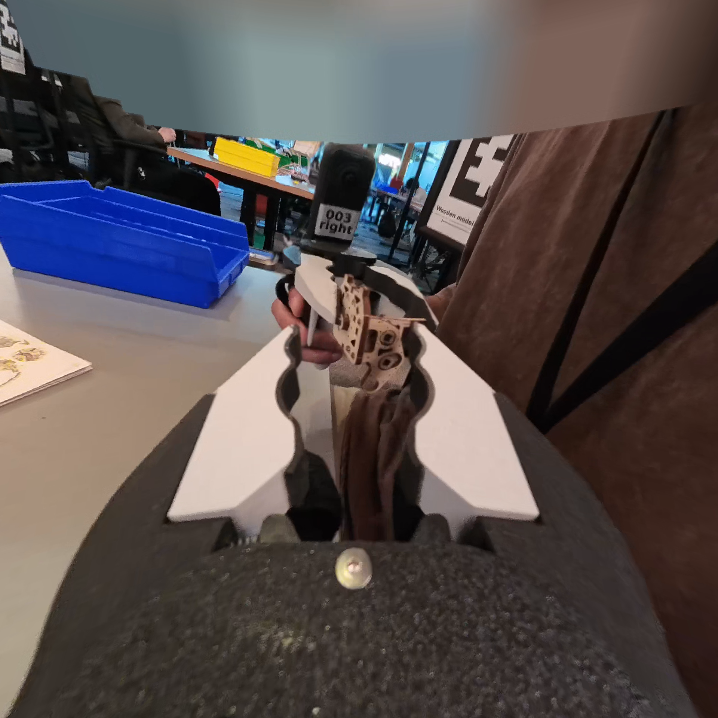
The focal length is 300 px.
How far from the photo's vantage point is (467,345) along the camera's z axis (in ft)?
0.933

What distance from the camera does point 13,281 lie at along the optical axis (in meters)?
0.407

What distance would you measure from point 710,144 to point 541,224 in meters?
0.090

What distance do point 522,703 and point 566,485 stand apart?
0.138 feet

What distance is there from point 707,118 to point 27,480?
453mm

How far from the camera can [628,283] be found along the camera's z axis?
163 mm

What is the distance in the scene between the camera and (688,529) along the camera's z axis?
0.418 feet

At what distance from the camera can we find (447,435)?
79 millimetres

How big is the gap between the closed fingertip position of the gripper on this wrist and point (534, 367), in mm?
146

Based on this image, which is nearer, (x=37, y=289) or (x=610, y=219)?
(x=610, y=219)

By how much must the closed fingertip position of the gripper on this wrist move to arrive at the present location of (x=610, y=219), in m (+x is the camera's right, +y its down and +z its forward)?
(0.151, -0.070, 0.028)

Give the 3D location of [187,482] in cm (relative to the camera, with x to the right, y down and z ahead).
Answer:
(-3.8, 2.7, 6.7)

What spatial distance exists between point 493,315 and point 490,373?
5.0cm

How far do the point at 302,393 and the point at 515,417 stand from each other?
32.0 centimetres

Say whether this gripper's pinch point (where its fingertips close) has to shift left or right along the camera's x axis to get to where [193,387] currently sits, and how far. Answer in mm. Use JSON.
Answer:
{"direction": "left", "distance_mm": 185}

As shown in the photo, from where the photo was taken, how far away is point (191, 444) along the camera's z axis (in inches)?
3.00

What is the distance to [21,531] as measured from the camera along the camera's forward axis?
0.631ft

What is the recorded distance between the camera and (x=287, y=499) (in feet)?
0.231

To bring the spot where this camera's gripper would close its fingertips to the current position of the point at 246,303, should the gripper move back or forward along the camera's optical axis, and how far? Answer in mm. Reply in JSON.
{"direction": "forward", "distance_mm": 393}

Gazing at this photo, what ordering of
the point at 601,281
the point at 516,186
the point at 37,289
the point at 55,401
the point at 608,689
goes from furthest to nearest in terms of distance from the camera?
the point at 37,289
the point at 55,401
the point at 516,186
the point at 601,281
the point at 608,689

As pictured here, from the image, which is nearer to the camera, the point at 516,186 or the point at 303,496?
the point at 303,496

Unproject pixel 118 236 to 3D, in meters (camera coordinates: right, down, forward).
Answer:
(-0.327, -0.166, 0.410)

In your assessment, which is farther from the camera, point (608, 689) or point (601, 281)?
point (601, 281)

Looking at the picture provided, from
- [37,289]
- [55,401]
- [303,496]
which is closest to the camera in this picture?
[303,496]

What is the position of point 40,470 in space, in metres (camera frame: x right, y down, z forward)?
(-0.238, 0.083, 0.225)

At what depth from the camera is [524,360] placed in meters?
0.229

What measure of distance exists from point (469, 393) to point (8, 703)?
252 millimetres
